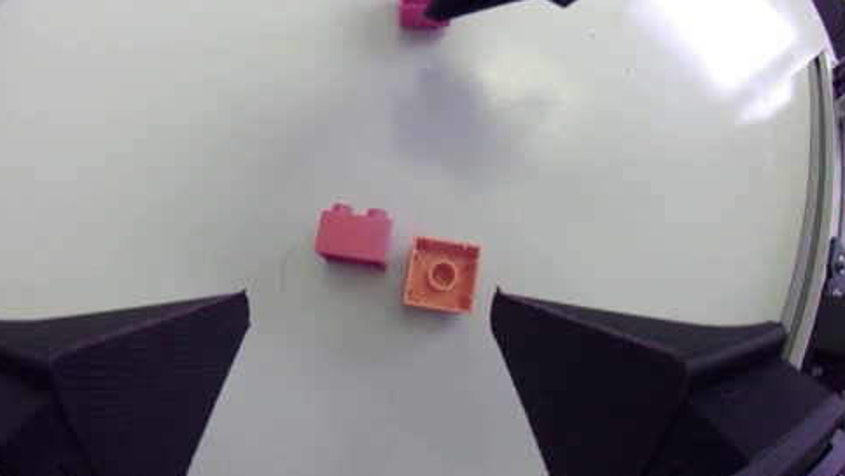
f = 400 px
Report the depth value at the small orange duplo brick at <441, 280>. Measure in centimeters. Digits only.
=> 17.9
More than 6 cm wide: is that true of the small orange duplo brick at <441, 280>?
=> nope
